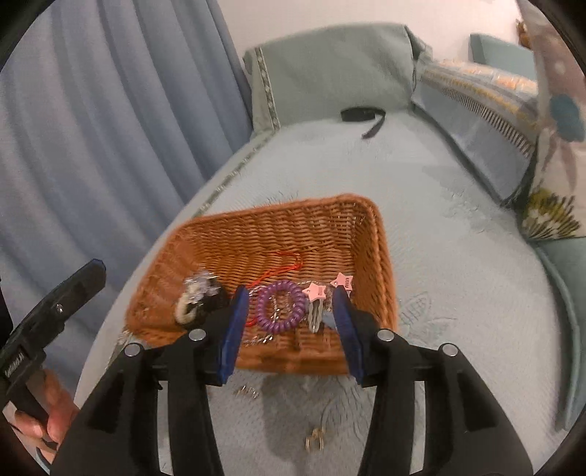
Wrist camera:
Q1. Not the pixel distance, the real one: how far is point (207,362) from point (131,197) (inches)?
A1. 25.0 inches.

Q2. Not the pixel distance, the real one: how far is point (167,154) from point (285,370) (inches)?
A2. 27.5 inches.

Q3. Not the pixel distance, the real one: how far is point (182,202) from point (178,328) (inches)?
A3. 21.3 inches.

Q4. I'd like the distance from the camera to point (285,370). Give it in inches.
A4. 5.3 inches.

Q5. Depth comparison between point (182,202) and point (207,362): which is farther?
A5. Point (182,202).

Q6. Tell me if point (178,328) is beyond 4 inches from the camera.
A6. Yes.

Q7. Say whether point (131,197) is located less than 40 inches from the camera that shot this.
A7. Yes.

